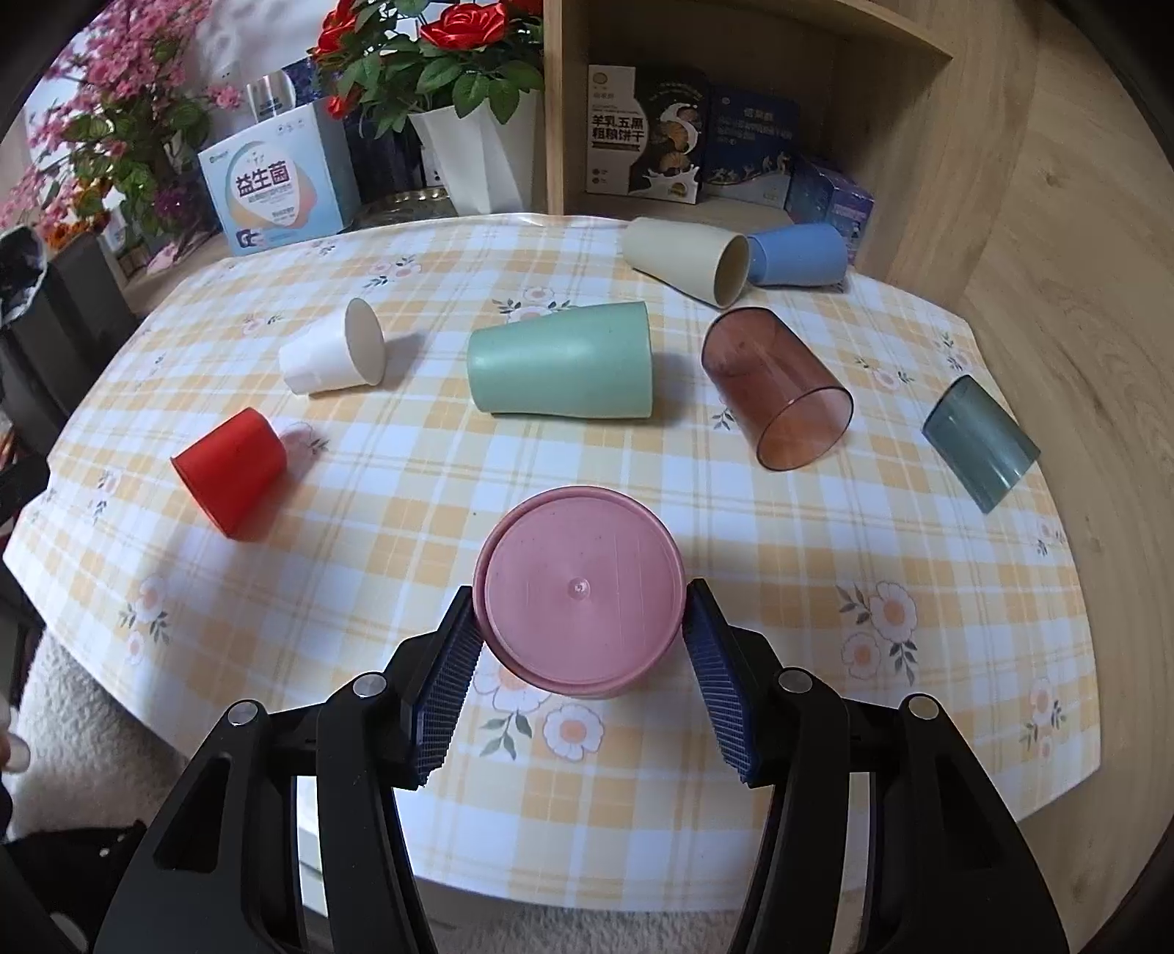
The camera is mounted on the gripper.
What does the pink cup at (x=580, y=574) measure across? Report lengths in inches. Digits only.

2.1

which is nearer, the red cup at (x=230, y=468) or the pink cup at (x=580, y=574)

pink cup

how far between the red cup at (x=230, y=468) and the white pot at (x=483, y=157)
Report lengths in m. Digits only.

0.418

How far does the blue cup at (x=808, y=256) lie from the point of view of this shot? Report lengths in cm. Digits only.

36.6

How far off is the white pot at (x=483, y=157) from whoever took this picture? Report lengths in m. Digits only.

0.401

